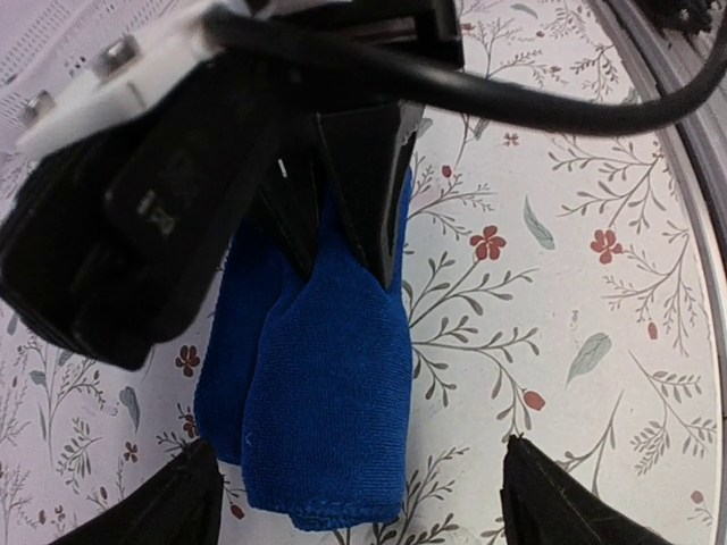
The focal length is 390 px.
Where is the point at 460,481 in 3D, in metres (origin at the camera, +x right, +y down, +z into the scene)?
(0.043, 0.092, 0.145)

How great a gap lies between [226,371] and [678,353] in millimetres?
218

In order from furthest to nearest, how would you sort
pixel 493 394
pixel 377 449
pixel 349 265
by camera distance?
pixel 493 394
pixel 349 265
pixel 377 449

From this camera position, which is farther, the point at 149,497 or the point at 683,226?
the point at 683,226

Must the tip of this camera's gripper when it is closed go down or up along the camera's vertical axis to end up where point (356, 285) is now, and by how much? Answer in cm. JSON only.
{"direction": "up", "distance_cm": 4.5}

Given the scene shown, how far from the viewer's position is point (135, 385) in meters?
0.194

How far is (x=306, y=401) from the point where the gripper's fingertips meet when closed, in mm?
28

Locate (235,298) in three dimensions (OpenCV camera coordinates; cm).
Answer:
(-6.3, 1.6, 18.8)

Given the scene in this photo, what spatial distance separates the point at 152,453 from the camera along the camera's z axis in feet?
0.577

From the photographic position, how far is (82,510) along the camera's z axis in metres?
0.168

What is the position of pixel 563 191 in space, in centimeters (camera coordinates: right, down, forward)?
(10.9, -4.0, 18.5)

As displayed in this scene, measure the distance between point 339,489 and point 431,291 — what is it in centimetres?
10.5

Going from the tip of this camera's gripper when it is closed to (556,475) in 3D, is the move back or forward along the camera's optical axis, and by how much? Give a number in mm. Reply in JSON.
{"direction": "back", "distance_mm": 24}

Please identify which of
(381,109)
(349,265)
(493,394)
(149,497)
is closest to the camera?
(149,497)

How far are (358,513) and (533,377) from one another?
9.8cm

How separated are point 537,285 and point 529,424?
0.064m

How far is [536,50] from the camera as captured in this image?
0.755 ft

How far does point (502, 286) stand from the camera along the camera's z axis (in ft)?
0.571

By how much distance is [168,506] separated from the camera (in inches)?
2.49

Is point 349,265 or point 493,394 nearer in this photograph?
point 349,265

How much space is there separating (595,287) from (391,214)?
113 mm

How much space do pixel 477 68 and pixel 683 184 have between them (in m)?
0.154

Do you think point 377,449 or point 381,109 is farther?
point 377,449

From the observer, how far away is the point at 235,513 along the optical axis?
6.15 inches

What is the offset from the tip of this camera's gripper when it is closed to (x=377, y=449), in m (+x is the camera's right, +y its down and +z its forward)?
(0.005, 0.004, 0.015)

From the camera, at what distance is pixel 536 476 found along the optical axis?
0.236 feet

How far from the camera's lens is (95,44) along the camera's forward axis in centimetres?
28.2
